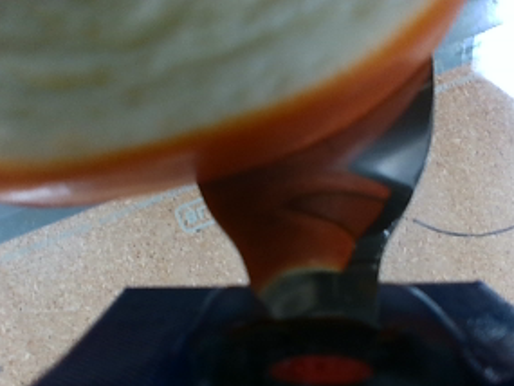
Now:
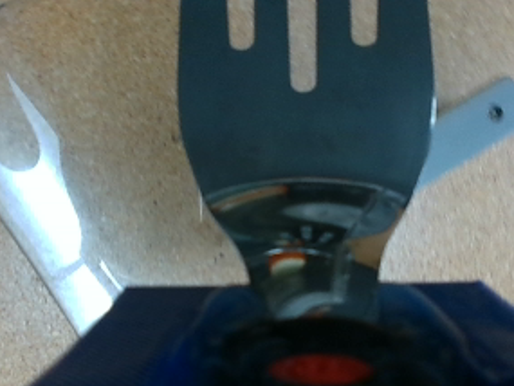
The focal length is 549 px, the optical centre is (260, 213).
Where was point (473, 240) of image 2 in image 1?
out of view
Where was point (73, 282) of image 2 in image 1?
out of view
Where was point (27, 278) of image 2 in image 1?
out of view
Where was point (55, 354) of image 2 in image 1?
out of view
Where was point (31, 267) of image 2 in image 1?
out of view
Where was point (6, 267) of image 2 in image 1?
out of view
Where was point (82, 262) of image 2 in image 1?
out of view
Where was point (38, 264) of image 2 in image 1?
out of view
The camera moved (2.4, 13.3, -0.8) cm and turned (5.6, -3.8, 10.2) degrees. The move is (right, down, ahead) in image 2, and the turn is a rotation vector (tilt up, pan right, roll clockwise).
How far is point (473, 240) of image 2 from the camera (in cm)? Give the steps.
Match in image 1: out of view, so can't triangulate
Estimated depth ≈ 29.0 cm
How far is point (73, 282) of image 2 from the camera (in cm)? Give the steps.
Match in image 1: out of view, so can't triangulate
Estimated depth ≈ 27.6 cm
